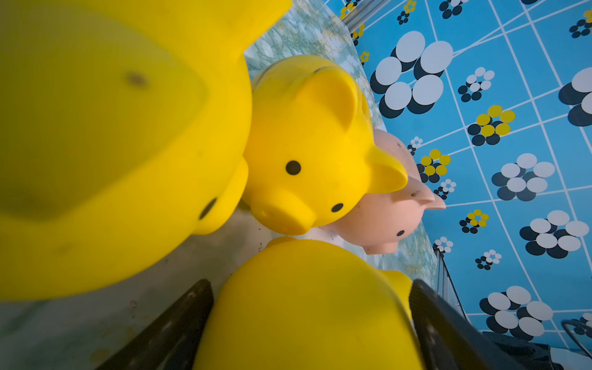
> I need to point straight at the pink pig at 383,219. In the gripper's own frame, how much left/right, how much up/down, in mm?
Right by 64 millimetres, then down by 20 millimetres
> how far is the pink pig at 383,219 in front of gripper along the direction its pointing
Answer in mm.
~75 millimetres
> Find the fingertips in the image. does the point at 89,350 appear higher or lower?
Lower
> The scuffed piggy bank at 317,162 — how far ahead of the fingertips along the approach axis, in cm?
~3.6 centimetres
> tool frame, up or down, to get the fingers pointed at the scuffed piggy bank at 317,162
Up
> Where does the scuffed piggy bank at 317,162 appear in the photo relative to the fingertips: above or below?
Above
